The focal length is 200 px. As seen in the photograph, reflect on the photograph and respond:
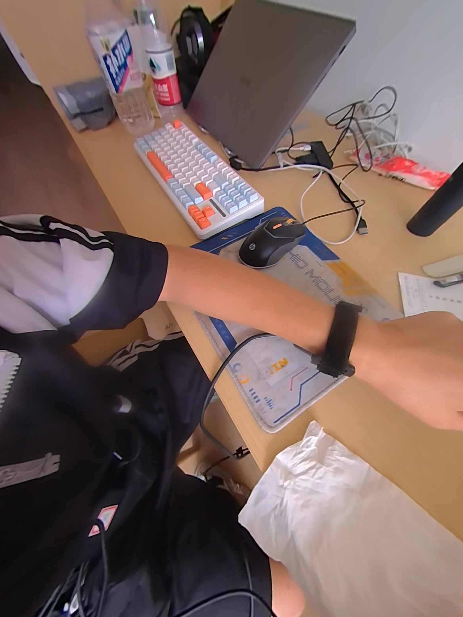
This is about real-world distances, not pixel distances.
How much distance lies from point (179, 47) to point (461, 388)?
1.140 m

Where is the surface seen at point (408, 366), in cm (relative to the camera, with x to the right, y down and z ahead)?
(14.4, 4.7, 16.1)

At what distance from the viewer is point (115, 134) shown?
1.912ft

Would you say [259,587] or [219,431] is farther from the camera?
[219,431]

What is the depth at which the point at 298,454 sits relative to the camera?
0.204 meters

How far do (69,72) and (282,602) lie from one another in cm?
134.5

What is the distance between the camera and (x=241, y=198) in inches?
13.84

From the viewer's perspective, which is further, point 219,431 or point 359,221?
point 219,431

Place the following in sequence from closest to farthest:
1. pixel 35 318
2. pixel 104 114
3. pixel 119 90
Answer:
pixel 35 318 < pixel 119 90 < pixel 104 114

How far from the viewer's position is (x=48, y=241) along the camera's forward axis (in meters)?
0.193

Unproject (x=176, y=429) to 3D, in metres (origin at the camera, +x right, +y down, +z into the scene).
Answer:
(-0.122, 0.266, 0.438)

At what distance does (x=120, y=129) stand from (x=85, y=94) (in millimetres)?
179

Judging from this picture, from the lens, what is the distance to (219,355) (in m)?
0.263

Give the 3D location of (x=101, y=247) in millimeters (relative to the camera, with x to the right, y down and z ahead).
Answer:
(-137, -64, 210)

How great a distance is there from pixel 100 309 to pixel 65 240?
7.4cm

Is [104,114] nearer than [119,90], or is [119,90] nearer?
[119,90]

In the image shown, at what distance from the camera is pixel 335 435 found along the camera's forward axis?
0.221 metres

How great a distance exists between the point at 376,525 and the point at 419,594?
0.145 ft

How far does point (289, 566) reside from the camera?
0.185m

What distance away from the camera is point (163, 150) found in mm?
454

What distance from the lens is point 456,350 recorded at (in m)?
0.156

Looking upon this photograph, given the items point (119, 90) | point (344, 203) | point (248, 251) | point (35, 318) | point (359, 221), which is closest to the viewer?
point (35, 318)

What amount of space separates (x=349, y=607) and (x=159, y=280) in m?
0.339
